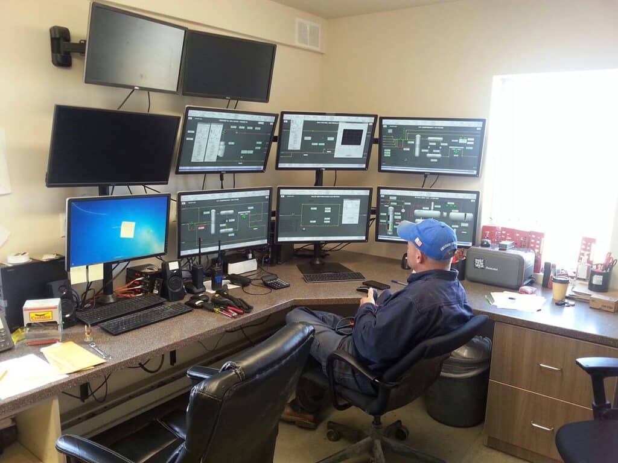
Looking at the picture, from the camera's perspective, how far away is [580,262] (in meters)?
2.73

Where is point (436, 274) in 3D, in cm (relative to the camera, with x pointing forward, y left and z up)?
(200, -53, -18)

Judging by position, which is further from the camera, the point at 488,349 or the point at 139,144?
the point at 488,349

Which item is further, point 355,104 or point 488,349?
point 355,104

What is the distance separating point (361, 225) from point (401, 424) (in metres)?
1.19

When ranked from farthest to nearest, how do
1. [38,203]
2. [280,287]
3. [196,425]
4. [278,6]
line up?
[278,6]
[280,287]
[38,203]
[196,425]

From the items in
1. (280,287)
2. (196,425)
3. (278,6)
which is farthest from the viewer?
(278,6)

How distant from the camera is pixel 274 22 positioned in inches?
123

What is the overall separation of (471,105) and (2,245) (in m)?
2.68

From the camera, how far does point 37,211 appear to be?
7.07ft

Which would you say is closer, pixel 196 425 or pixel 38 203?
pixel 196 425

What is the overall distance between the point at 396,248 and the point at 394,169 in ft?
2.07

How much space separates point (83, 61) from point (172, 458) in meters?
1.80

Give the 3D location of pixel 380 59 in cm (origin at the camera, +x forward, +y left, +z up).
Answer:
(337, -50, 121)

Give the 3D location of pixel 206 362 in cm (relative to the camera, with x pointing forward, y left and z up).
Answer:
(300, 64, -82)

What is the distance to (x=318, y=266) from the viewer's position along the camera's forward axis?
302 centimetres

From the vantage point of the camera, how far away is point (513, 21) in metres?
2.81

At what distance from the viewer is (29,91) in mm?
2064

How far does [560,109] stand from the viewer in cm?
284

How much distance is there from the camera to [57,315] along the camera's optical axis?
1.85m

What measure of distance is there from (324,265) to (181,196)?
1038mm

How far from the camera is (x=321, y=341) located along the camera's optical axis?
222 centimetres

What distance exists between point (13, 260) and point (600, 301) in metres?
2.72
